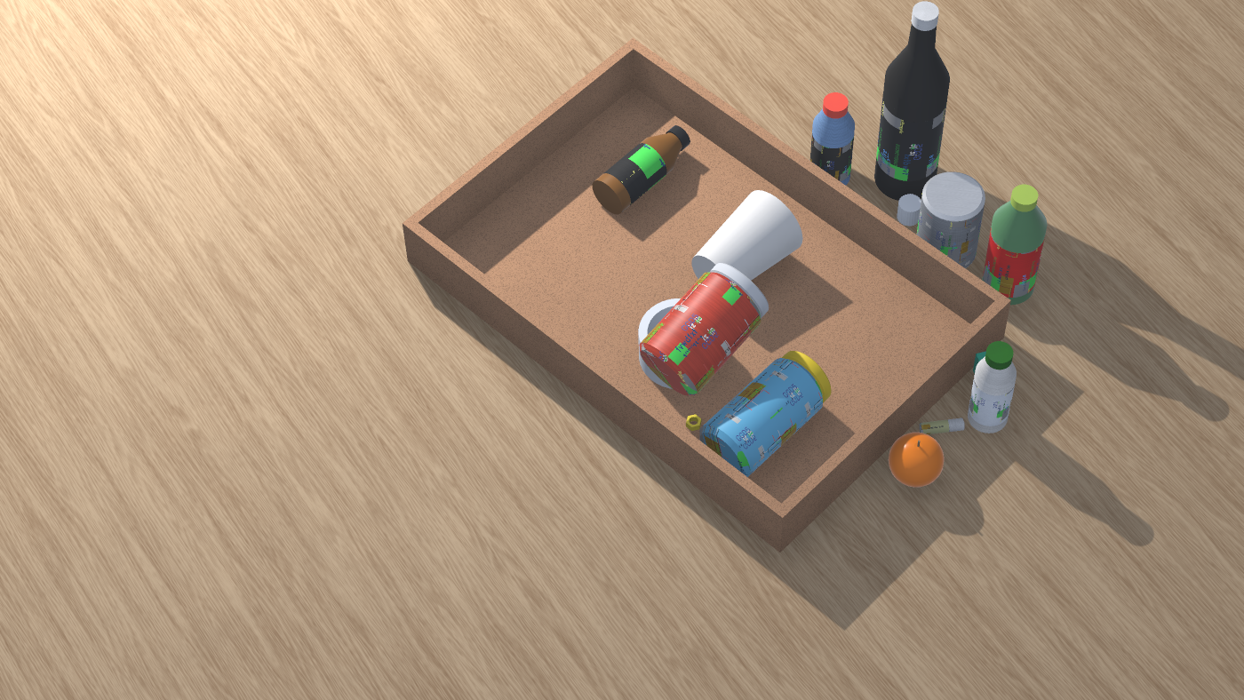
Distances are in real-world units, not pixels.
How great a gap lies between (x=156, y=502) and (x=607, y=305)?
57.7 cm

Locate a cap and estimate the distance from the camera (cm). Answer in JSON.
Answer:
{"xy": [909, 210], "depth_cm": 302.5}

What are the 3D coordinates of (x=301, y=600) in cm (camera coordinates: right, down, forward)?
(-35.4, 27.7, 276.0)

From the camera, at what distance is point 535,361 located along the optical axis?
2.939m

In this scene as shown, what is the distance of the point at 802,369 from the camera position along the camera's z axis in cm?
283.1

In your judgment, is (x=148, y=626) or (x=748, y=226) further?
(x=748, y=226)

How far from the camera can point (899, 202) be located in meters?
3.033

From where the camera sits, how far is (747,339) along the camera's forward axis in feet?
9.675

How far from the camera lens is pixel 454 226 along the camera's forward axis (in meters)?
3.038

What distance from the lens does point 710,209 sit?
10.046 ft

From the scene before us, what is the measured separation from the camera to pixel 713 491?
110.68 inches

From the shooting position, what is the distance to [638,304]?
9.781 ft

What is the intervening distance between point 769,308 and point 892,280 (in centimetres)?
15.4

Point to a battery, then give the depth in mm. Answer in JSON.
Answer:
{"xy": [942, 426], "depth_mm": 2863}

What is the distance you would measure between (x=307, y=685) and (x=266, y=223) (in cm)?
64.0

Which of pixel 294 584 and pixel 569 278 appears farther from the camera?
pixel 569 278

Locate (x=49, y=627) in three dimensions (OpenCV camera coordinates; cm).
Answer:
(-63.0, 30.5, 274.5)

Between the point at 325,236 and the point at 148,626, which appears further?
the point at 325,236

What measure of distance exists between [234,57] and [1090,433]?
119.4cm
